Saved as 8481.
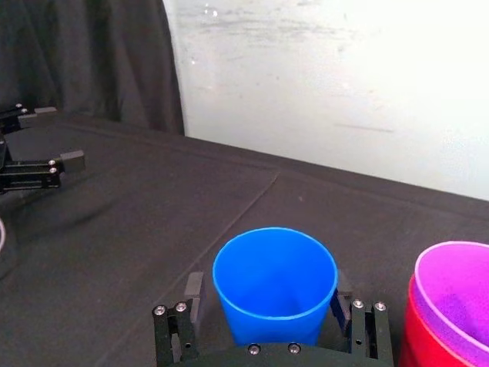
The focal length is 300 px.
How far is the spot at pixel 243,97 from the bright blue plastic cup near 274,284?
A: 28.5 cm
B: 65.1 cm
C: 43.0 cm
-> B
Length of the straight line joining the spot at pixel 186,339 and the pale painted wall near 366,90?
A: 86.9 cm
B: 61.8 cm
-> B
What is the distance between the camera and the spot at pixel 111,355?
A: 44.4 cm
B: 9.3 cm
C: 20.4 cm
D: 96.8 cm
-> C
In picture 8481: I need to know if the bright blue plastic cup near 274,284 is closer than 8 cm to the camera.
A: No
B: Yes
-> A
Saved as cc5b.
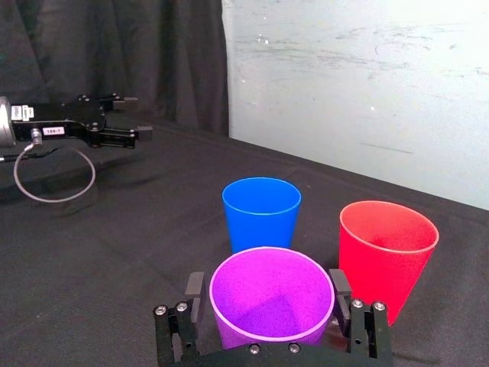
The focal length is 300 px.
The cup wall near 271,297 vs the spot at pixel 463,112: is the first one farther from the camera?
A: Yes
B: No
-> B
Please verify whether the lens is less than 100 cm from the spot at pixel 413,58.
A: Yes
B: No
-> A
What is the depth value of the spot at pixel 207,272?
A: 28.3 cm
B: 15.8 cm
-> A
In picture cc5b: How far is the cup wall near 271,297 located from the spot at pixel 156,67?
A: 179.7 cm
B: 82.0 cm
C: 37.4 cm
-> B
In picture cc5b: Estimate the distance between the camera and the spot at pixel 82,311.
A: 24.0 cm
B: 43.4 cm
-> A
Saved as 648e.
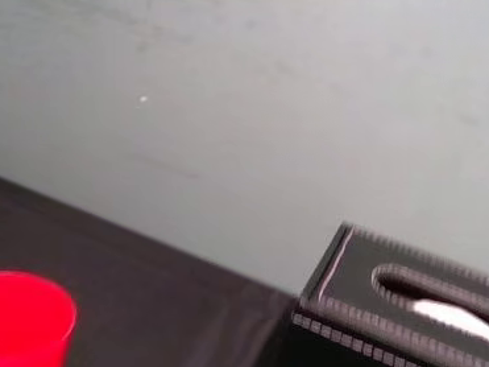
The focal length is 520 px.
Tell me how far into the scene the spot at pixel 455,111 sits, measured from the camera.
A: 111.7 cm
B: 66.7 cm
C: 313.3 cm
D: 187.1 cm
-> B
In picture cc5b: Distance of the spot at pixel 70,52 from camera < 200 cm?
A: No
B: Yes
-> B
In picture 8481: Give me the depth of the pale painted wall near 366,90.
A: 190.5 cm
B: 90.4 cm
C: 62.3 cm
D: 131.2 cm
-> C
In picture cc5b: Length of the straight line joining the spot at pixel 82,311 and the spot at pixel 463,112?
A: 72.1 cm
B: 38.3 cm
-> A
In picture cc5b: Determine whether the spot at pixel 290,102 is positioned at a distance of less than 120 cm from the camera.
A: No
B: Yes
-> B
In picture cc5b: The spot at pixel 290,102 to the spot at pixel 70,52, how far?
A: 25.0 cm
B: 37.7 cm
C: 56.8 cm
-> C
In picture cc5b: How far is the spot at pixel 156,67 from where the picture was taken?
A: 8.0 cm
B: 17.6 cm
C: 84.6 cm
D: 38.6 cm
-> C
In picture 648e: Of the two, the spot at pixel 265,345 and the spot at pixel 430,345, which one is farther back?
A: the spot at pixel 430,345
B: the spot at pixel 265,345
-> B
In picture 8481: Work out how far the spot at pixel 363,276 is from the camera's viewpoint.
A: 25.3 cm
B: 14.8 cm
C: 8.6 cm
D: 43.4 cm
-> A
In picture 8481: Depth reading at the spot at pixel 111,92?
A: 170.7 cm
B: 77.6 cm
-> B
